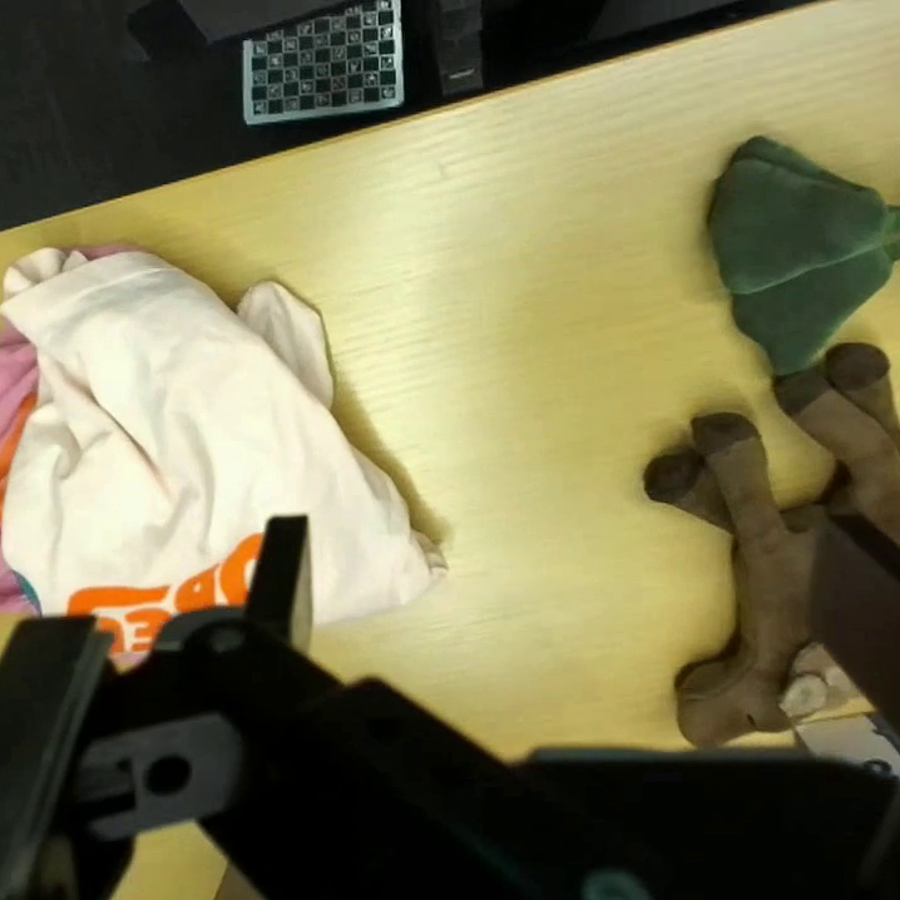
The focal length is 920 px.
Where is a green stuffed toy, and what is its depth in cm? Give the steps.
Pixel: (811, 236)
Endpoints: (753, 138), (875, 291)
Size in the image = √((875 - 753)² + (291 - 138)²) = 196 px
Physical size ≈ 10.2 cm
Depth = focal length · physical size / size in the image = 920 · 10.2 / 196 = 47.9 cm
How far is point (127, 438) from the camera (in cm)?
50.7
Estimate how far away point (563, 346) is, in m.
0.53
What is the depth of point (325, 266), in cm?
53.0
